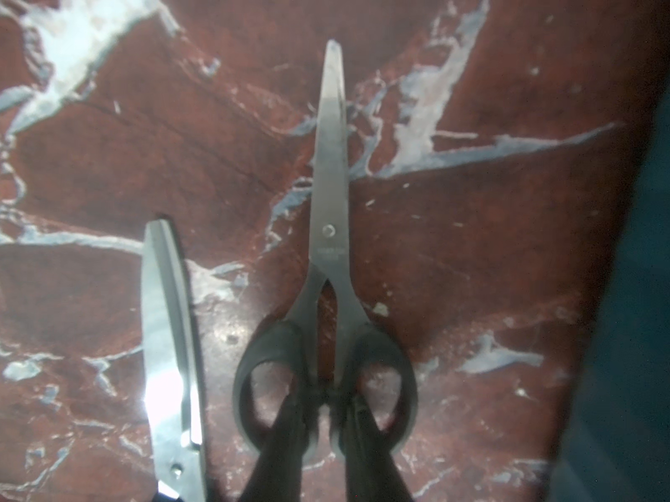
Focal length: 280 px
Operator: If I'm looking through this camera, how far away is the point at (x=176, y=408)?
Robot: Close to 9.1 cm.
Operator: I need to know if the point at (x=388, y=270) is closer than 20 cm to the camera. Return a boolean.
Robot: True
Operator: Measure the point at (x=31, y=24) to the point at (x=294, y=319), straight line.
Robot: roughly 9.3 cm
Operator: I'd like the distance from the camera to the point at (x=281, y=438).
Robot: Around 6.9 cm.
